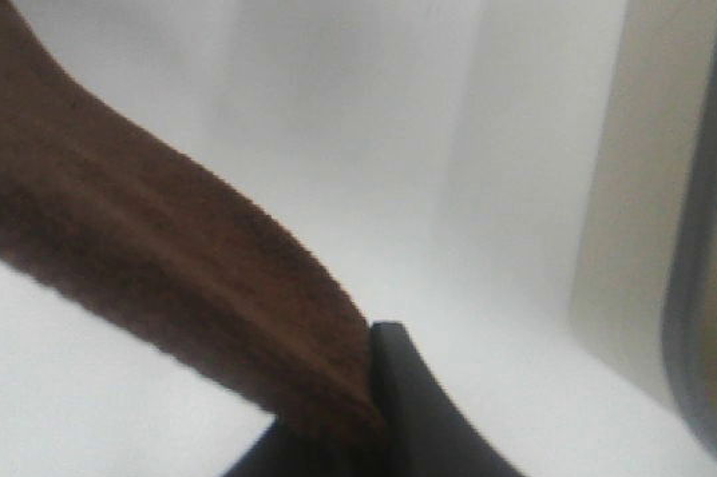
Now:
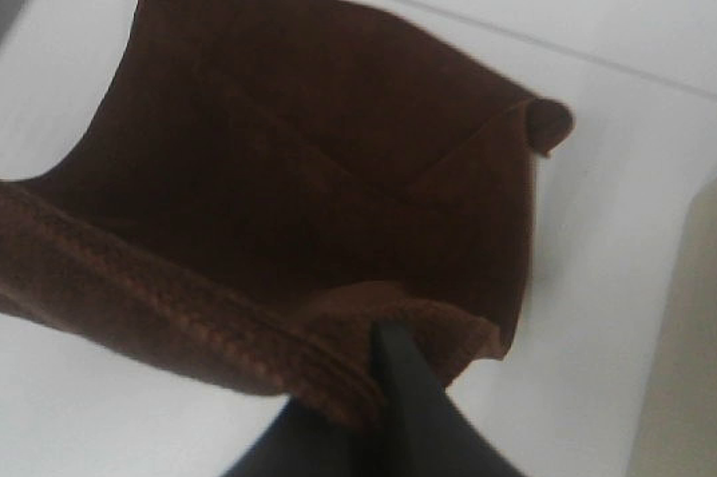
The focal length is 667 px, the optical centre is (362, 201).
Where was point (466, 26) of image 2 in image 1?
out of view
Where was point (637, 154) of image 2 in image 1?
out of view
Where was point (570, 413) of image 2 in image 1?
[568, 91]
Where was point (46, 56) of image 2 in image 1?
out of view
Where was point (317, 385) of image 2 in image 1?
on the gripper
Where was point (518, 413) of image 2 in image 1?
[515, 98]
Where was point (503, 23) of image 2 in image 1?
out of view
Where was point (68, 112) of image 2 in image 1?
out of view
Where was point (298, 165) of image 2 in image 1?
out of view
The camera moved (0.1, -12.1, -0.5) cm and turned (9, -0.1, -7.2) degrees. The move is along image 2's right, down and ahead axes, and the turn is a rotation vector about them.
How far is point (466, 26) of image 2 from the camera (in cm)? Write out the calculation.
Match in image 1: out of view, so can't triangulate
Depth ~ 51.6 cm
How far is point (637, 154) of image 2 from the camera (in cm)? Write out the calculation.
Match in image 1: out of view, so can't triangulate
Depth ~ 48.2 cm
